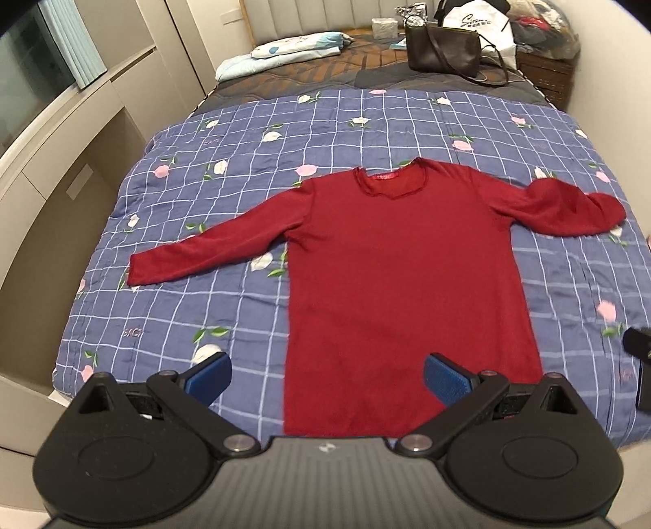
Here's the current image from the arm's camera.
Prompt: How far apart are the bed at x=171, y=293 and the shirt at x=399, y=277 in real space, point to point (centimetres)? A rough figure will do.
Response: 44 centimetres

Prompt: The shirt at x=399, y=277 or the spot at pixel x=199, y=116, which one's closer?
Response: the shirt at x=399, y=277

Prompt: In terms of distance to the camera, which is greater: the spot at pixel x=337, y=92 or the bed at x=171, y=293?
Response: the spot at pixel x=337, y=92

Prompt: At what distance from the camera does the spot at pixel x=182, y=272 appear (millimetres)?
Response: 563 millimetres

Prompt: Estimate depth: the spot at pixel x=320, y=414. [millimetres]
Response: 389 millimetres

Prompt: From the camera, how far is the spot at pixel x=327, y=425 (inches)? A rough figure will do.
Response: 15 inches

